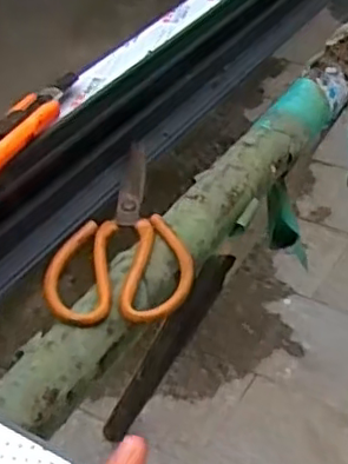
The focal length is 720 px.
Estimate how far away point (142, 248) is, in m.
0.540
